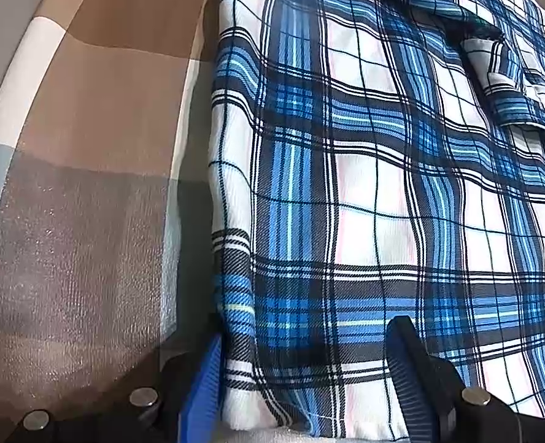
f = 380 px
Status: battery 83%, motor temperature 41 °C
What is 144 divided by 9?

144 divided by 9 is 16.

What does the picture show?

It shows a robot gripper's fingers over a plaid cloth lying next to brown checked fabric.

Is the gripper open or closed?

It's open.

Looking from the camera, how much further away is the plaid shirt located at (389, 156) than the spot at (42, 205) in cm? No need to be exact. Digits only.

5

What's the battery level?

83%

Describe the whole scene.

A blue, white and black plaid cloth, possibly a garment, is spread out with a fold near the top right. Beside it on the left is fabric with large brown, grey and cream checks. Two dark gripper fingers reach in from the bottom edge.

